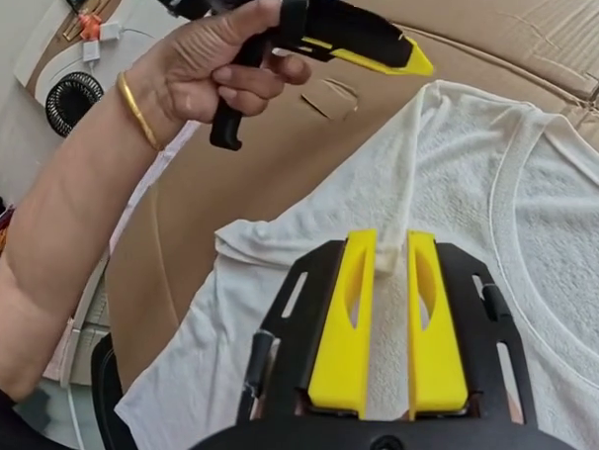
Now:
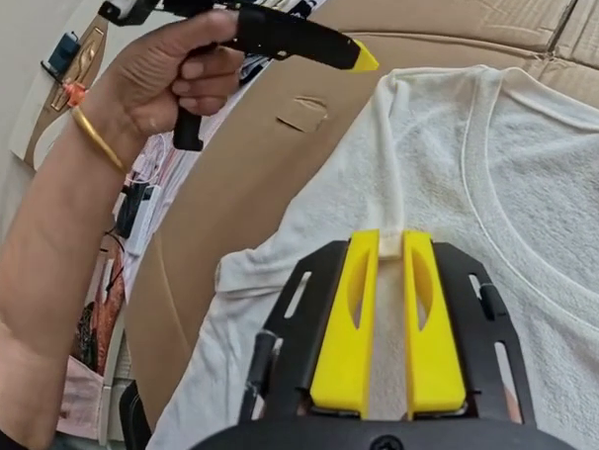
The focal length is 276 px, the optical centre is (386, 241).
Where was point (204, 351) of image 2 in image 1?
[193, 325]
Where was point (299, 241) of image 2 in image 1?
[314, 237]
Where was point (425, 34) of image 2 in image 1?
[472, 47]
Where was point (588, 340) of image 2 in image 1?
[570, 384]
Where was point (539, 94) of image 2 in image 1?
[576, 147]
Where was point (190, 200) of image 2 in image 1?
[194, 161]
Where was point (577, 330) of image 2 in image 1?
[563, 374]
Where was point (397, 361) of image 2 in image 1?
[398, 373]
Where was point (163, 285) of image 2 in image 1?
[154, 244]
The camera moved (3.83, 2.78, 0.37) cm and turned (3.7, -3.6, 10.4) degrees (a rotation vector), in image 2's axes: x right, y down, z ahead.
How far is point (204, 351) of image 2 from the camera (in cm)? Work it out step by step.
Same point in image 1: (193, 325)
Lens distortion: too large to triangulate
Estimated depth: about 33.8 cm
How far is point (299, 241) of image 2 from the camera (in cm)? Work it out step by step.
Same point in image 1: (314, 237)
Lens distortion: small
Corrected for the turn = (314, 237) rotated by (-3.7, 3.6, -10.4) degrees = (334, 266)
Shift in x = 334 - 299 = 35 px
Pixels from centre = 334 - 386 = -52 px
Depth = (focal length * move right - pixels from centre * move ahead) / shift = (276 * 3.83 - (-52) * 0.37) / 35 = (1057.08 - (-19.24)) / 35 = 1076.32 / 35 = 30.8 cm
